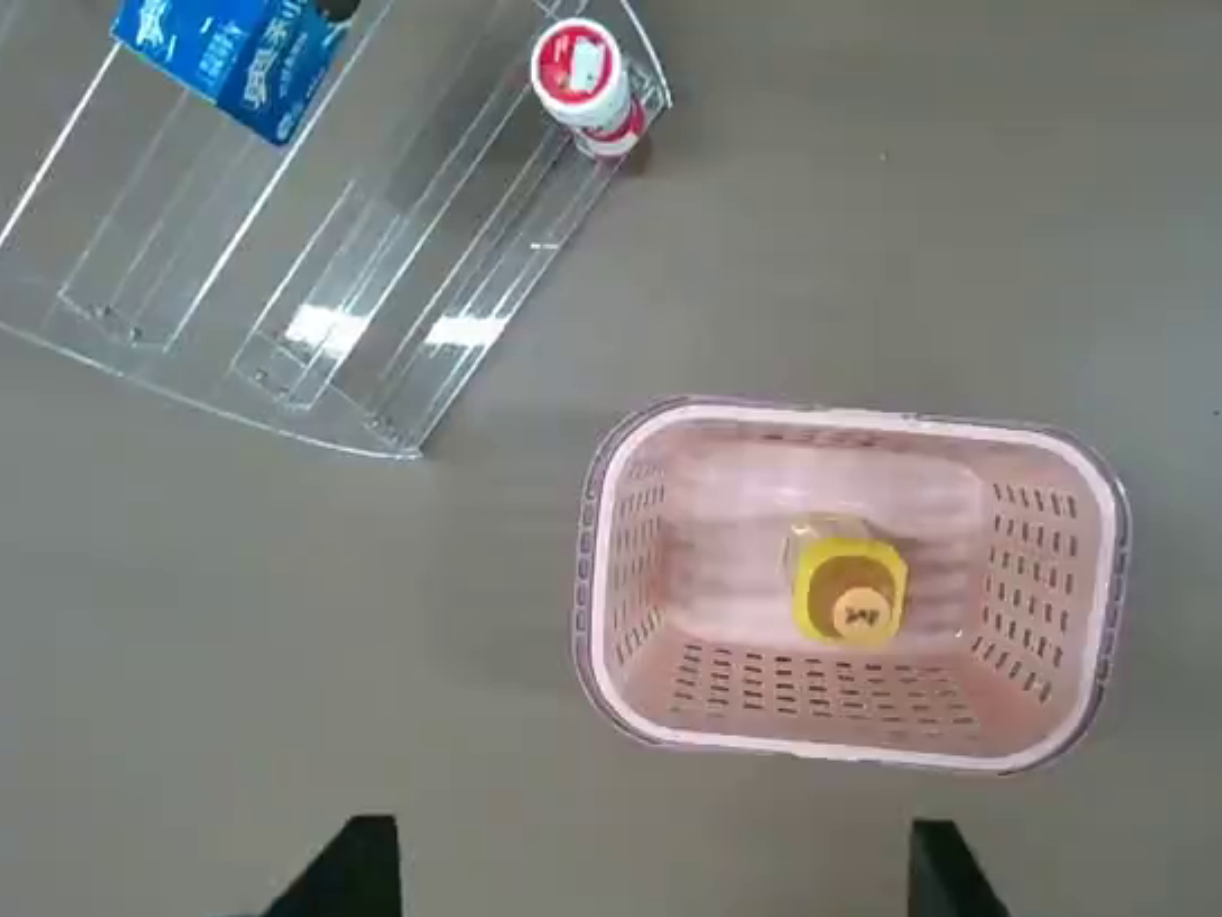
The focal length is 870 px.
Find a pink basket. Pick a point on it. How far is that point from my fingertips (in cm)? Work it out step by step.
Where the fingertips would meet: at (659, 832), depth ≈ 15.6 cm
Pink basket: at (837, 714), depth ≈ 55.2 cm
Forward = object depth - fingertip depth = 55.2 - 15.6 = 39.6 cm
Right of the fingertips ≈ 9.2 cm
Down from the fingertips ≈ 5.3 cm
Distance = sqrt(forward^2 + right^2 + down^2) = sqrt(39.6^2 + 9.2^2 + 5.3^2) = 41.0 cm
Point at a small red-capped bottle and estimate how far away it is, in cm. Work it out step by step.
Pixel: (586, 77)
Edge pixels: (544, 106), (629, 72)
Size in the image = sqrt((629 - 544)^2 + (106 - 72)^2) = 92 px
Actual size ≈ 5.4 cm
Distance from the camera = focal length * actual size / size in the image = 870 * 5.4 / 92 = 51.1 cm
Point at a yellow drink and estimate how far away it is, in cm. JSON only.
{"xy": [848, 593], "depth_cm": 43.3}
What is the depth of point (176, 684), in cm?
69.0
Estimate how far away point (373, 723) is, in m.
0.688
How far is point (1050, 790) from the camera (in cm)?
67.3
